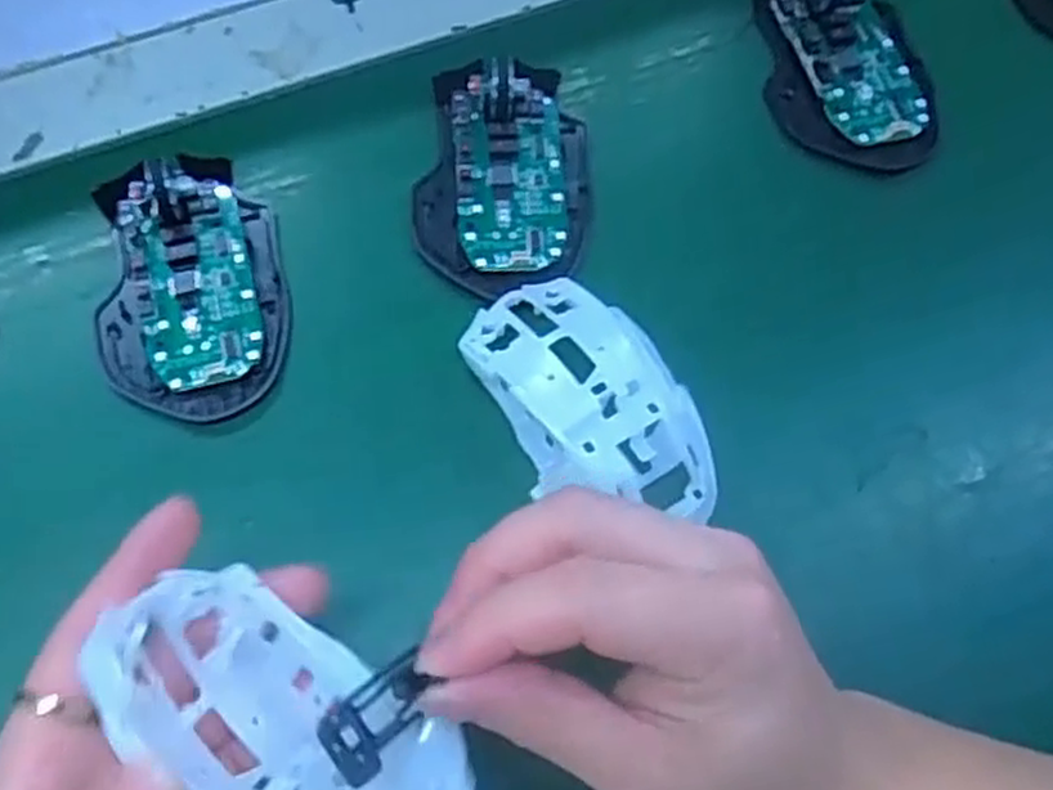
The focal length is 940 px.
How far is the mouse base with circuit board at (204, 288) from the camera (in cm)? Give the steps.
Edge pixels: (190, 155), (190, 424)
Real span ~ 10.9 cm
Span in pixels = 424 - 155 = 269 px
Distance = focal length * real span / span in pixels = 940 * 10.9 / 269 = 38.1 cm
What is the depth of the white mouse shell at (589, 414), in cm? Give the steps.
Edge pixels: (567, 277), (687, 520)
Real span ~ 10.2 cm
Span in pixels = sqrt((687 - 567)**2 + (520 - 277)**2) = 271 px
Distance = focal length * real span / span in pixels = 940 * 10.2 / 271 = 35.4 cm
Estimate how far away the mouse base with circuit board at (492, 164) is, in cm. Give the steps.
Edge pixels: (490, 57), (490, 301)
Real span ~ 10.4 cm
Span in pixels = 301 - 57 = 244 px
Distance = focal length * real span / span in pixels = 940 * 10.4 / 244 = 40.1 cm
